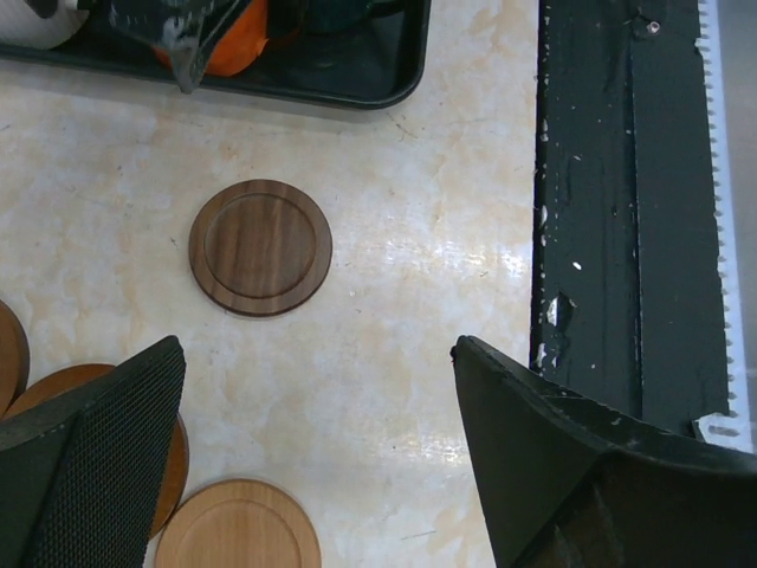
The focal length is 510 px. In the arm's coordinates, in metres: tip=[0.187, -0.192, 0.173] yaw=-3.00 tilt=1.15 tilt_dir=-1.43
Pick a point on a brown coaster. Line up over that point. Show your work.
Brown coaster: pixel (259, 247)
Where the gripper would land: (322, 392)
Offset right in the image ≈ -0.039 m
Offset up in the image ≈ 0.088 m
Image right, in the arm's axes = (cos(yaw), sin(yaw)) = (cos(-3.00), sin(-3.00)) = (-0.990, -0.141)
Image up, in the arm's axes = (-sin(yaw), cos(yaw)) = (0.141, -0.990)
Move = offset right × image right + offset up × image up = -0.039 × (-0.990, -0.141) + 0.088 × (0.141, -0.990) = (0.051, -0.082) m
New position = tip + move = (0.187, -0.192) + (0.051, -0.082) = (0.238, -0.274) m
Distance to move = √(0.051² + (-0.082)²) = 0.097 m
Already lined up (within 0.02 m)? 0.097 ≥ 0.02, so no
